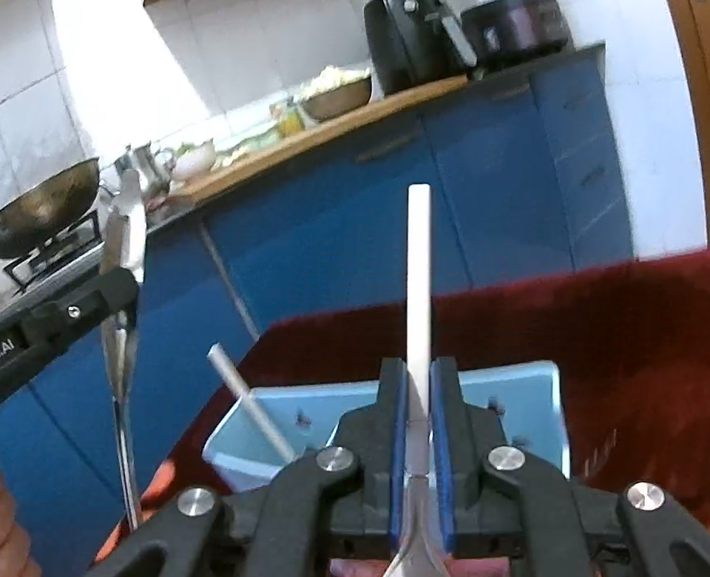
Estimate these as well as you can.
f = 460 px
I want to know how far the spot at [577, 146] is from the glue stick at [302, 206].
I can't spot any glue stick.
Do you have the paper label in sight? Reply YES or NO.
NO
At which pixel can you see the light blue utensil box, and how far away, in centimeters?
[529, 408], 20.8cm
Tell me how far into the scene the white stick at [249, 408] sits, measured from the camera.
27.5cm
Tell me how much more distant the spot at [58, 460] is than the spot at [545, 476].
52.5cm
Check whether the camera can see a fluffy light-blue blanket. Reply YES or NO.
NO
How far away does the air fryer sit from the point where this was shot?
100.9cm
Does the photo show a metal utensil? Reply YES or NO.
YES
